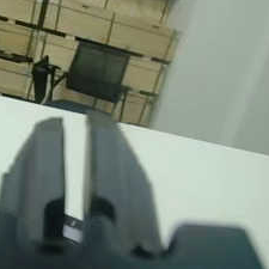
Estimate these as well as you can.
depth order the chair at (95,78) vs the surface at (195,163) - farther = The chair at (95,78).
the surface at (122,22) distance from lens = 3.20 m.
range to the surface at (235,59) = 3.25 m.
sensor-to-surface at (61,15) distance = 3.10 m.
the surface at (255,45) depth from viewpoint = 3.24 m.
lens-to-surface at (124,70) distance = 3.09 m.
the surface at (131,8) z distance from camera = 3.32 m.
